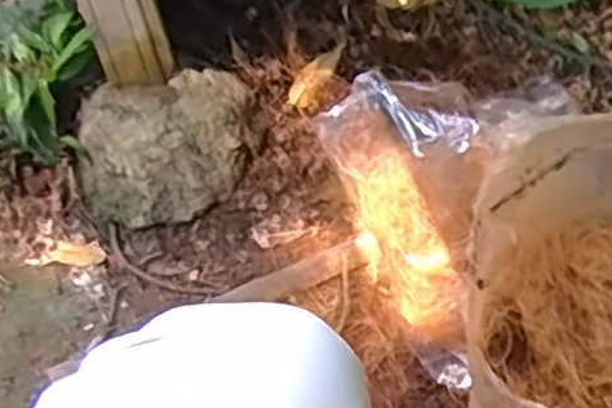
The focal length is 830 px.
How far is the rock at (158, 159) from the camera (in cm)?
98.5
